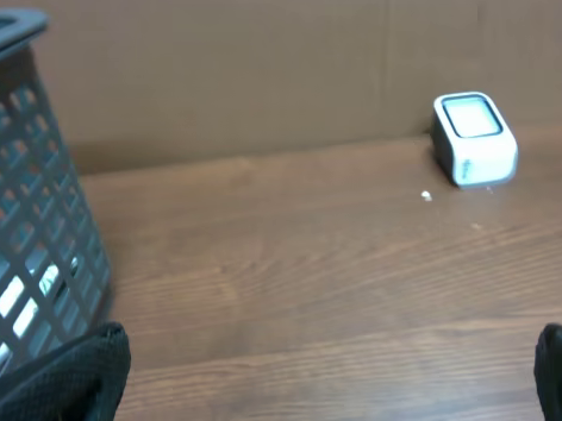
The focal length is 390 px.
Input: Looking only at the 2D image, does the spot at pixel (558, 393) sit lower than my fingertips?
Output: Yes.
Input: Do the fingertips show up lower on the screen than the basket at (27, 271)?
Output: Yes.
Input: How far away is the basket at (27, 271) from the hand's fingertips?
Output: 0.276 m away.
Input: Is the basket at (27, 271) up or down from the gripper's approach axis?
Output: It's down in the gripper's frame.
